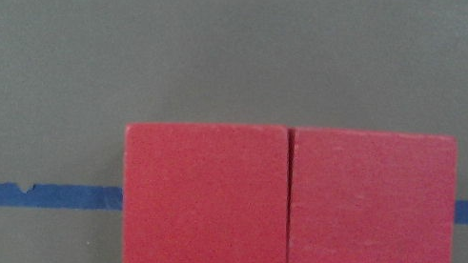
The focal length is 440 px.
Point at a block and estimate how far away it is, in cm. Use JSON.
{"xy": [206, 202], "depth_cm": 13.9}
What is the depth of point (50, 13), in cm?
18.3
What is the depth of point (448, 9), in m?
0.187
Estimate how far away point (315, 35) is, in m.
0.185
